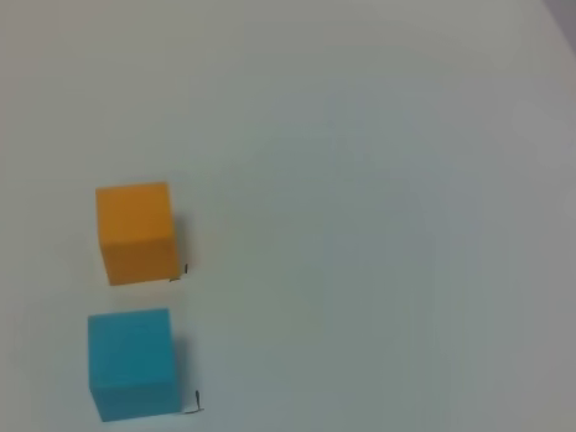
3D distance between the blue cube located at (x=133, y=363) and the orange cube located at (x=135, y=230) - 8.0 cm
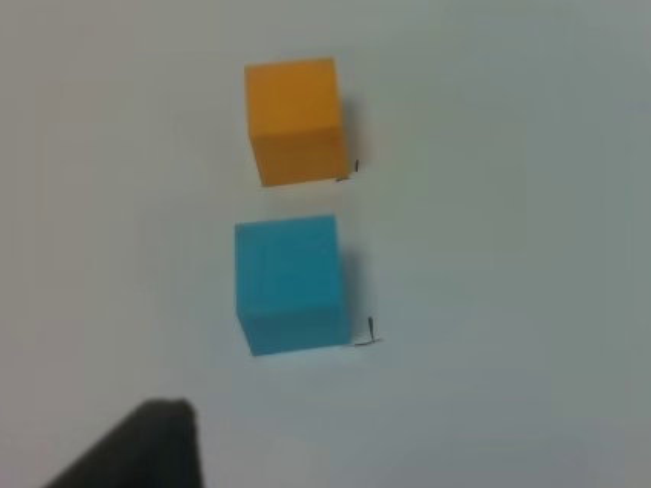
3D distance between the blue cube located at (x=289, y=283) and the orange cube located at (x=292, y=122) - 7.9 cm
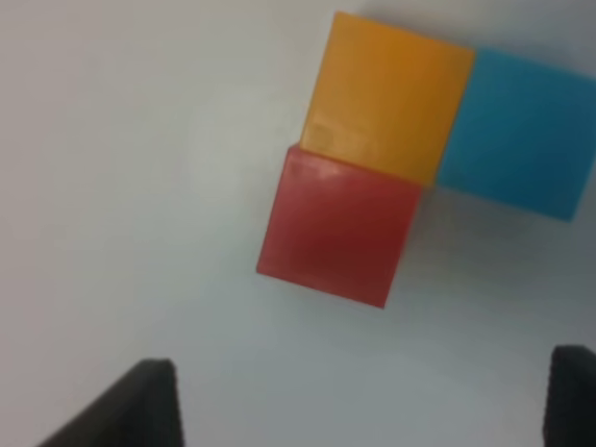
3D distance between the orange matte cube located at (x=391, y=95) and the sky-blue matte cube located at (x=526, y=131) - 3.9 cm
